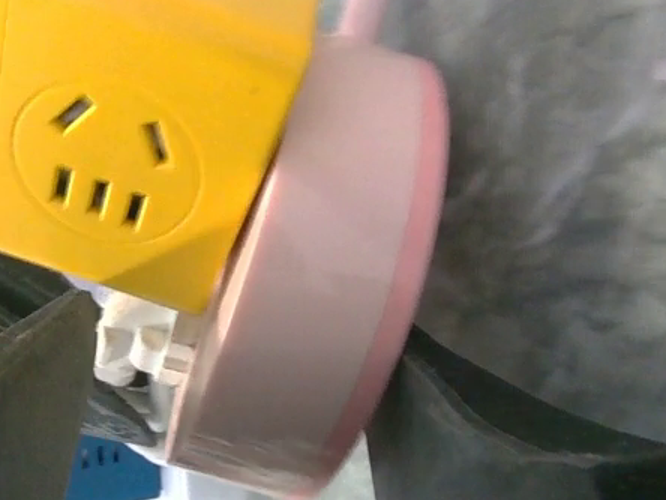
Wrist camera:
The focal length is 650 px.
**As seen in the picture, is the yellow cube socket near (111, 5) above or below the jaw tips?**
The yellow cube socket near (111, 5) appears above the jaw tips in the picture.

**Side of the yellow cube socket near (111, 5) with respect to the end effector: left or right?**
In this image, the yellow cube socket near (111, 5) sits on the gripper's left.

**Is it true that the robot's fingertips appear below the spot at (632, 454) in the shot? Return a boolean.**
False.

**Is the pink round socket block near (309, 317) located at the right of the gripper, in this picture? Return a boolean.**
true

